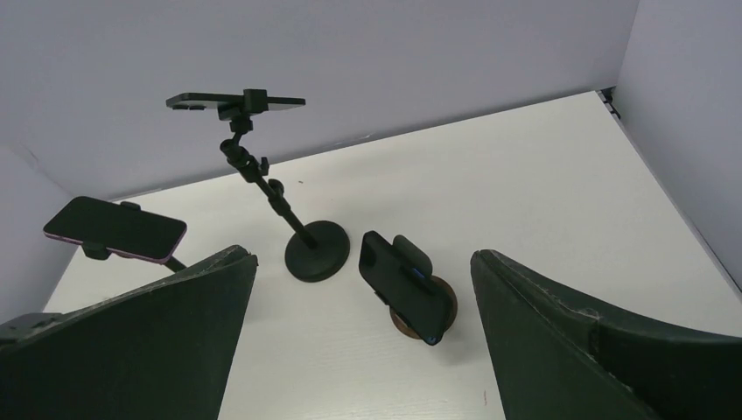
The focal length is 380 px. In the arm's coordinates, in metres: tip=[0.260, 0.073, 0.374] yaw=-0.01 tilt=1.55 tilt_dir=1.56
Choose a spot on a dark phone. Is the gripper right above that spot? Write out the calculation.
Dark phone: at (405, 289)
Where the gripper would land: below the picture
Offset right in the picture: about -0.031 m
Offset up in the picture: about 0.124 m
Picture right, in the arm's axes = (cos(yaw), sin(yaw)) = (cos(-0.01), sin(-0.01)) = (1.000, -0.010)
Picture up, in the arm's axes = (-sin(yaw), cos(yaw)) = (0.010, 1.000)
Move = offset right * picture right + offset up * picture up = -0.031 * (1.000, -0.010) + 0.124 * (0.010, 1.000) = (-0.030, 0.124) m
Goal = tip + move = (0.260, 0.073) + (-0.030, 0.124) = (0.230, 0.197) m
Length of the move = sqrt((-0.030)^2 + 0.124^2) = 0.128 m
Lined up (within 0.02 m)? 0.128 >= 0.02, so no
